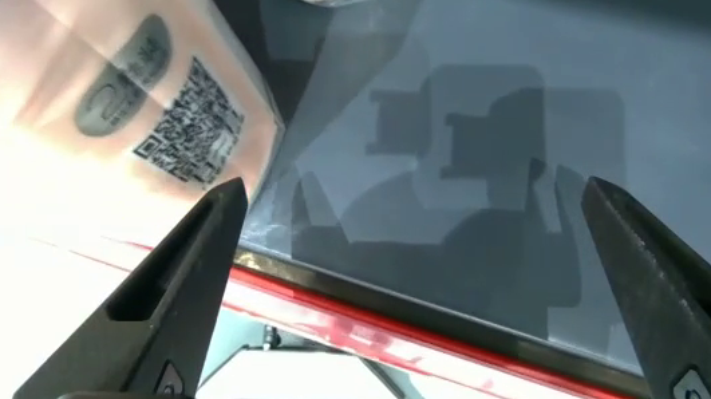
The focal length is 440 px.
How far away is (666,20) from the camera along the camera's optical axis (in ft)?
0.648

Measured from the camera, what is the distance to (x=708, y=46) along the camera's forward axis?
0.635ft

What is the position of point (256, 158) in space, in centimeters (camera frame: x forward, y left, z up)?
(17.3, 3.8, 1.6)

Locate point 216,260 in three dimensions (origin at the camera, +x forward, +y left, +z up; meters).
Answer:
(0.105, 0.033, -0.014)

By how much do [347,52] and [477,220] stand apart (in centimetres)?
9.6

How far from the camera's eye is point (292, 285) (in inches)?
7.27

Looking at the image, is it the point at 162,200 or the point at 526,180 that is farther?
the point at 526,180

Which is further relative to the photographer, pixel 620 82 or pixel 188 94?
pixel 620 82

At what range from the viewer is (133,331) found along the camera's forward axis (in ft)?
0.247

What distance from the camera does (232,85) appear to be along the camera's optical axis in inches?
5.72

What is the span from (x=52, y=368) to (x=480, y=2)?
0.211 meters

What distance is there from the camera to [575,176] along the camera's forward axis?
18.6cm

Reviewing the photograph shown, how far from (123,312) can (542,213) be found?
0.159 meters

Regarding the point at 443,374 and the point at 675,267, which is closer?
the point at 675,267

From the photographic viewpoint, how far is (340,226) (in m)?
0.187

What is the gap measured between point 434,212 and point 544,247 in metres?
0.048

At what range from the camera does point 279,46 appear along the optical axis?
0.205 m

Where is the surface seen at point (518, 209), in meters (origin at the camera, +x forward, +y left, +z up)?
(0.184, -0.070, -0.004)

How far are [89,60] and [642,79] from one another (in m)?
0.211

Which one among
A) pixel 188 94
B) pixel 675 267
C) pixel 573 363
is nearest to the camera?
pixel 675 267

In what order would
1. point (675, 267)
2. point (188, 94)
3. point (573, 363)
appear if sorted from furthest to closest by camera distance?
point (573, 363)
point (188, 94)
point (675, 267)

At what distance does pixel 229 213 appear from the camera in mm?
114

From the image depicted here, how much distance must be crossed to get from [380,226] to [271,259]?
0.158 feet
